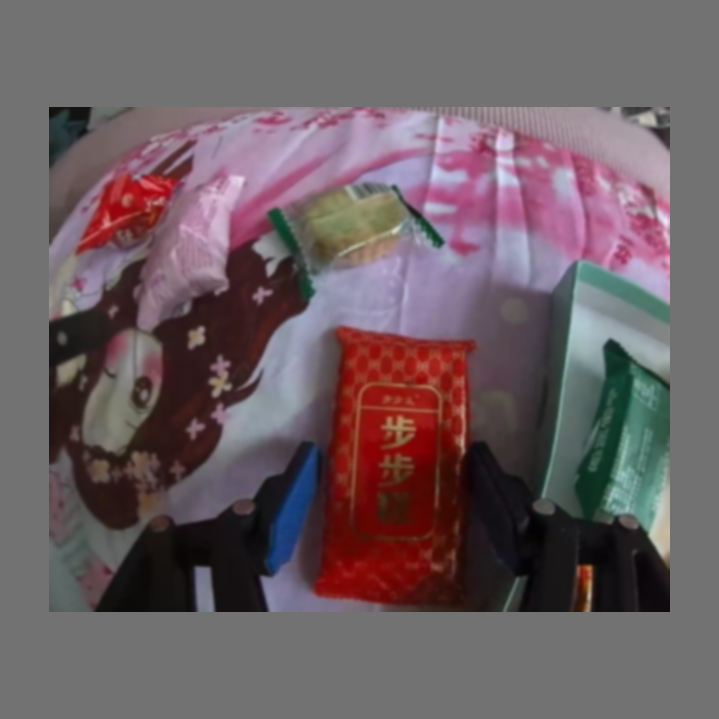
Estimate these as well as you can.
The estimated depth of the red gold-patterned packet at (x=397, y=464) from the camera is 103 mm.
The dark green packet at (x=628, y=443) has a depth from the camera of 82 mm.
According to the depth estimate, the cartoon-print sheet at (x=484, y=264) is 149 mm from the camera.
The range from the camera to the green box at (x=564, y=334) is 105 mm.
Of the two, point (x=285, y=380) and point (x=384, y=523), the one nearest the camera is point (x=384, y=523).
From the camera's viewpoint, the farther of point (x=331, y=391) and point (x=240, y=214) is point (x=240, y=214).
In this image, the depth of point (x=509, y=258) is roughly 149 mm.
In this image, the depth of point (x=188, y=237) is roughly 133 mm.
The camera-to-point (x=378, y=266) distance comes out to 154 mm.
